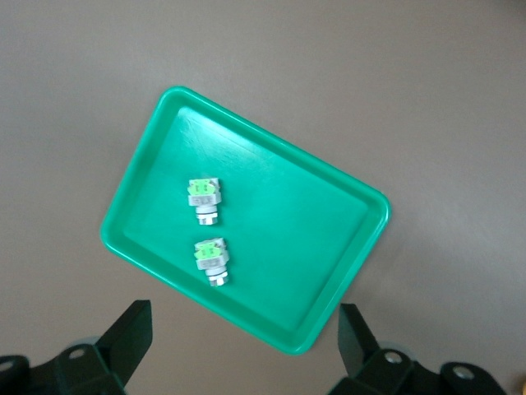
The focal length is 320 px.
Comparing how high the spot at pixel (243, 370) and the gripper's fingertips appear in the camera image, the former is lower.
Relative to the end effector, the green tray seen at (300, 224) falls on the right.
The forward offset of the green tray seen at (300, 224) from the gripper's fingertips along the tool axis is 27.6 cm.
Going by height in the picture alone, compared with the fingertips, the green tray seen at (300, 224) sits higher.
